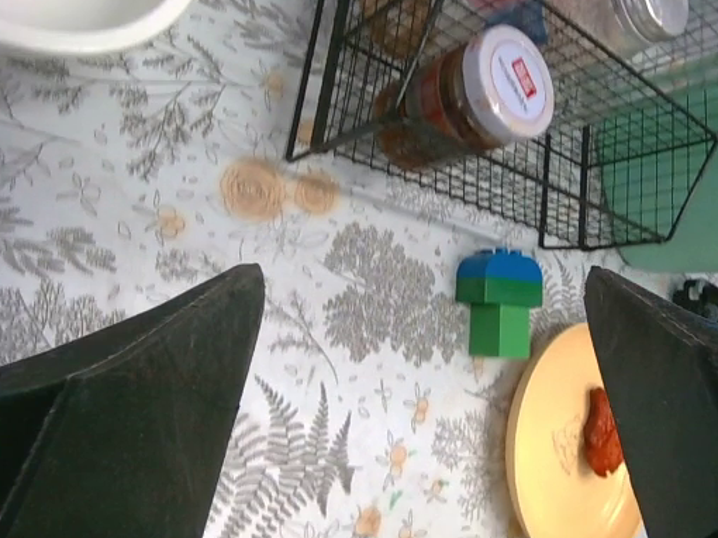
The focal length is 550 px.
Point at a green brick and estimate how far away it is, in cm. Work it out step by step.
Pixel: (473, 290)
Edge pixels: (456, 288), (542, 295)
Size in pixels = sqrt((542 - 456)^2 + (295 - 288)^2) = 86 px
Physical size ≈ 6.8 cm
Distance = focal length * physical size / size in pixels = 550 * 6.8 / 86 = 43.5 cm
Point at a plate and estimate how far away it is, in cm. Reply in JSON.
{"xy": [568, 506], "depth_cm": 45.8}
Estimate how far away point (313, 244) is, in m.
0.349
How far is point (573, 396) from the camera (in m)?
0.482
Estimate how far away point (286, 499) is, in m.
0.316
